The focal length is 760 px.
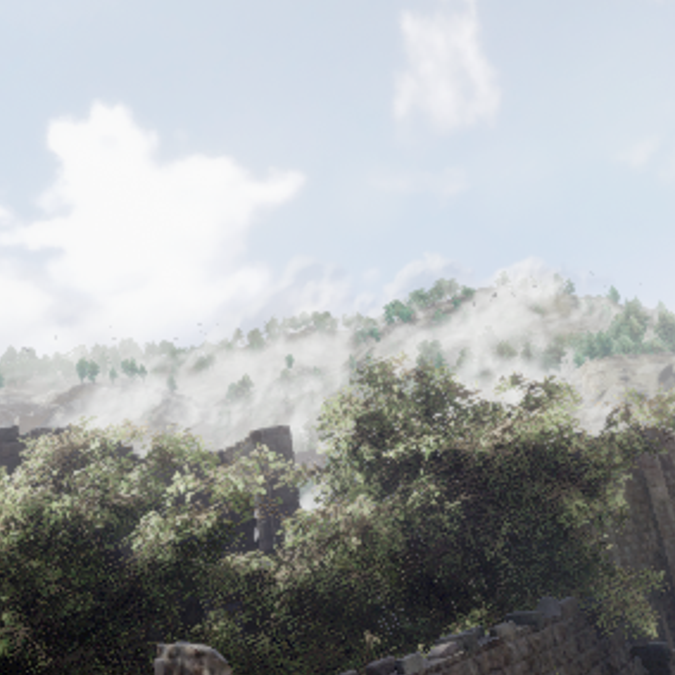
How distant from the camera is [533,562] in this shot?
21.0m

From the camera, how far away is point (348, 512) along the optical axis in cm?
1986

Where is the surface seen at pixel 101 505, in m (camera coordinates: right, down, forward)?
(-4.62, 3.19, 17.16)

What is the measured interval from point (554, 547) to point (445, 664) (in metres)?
5.79

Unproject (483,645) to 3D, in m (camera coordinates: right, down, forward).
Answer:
(3.13, 6.06, 16.66)

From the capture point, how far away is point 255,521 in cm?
3647

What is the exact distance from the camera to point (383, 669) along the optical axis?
50.4ft

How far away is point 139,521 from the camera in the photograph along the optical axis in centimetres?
1697

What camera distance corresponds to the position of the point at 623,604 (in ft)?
64.6

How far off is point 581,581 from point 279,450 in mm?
16416

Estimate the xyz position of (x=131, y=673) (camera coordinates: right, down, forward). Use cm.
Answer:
(-439, 730, 1973)

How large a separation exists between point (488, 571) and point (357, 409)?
6.95 metres

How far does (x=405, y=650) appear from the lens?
20782 mm

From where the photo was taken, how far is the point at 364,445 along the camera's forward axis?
70.0 ft

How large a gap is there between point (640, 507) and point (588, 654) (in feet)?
86.7

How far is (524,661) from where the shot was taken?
17.4 m
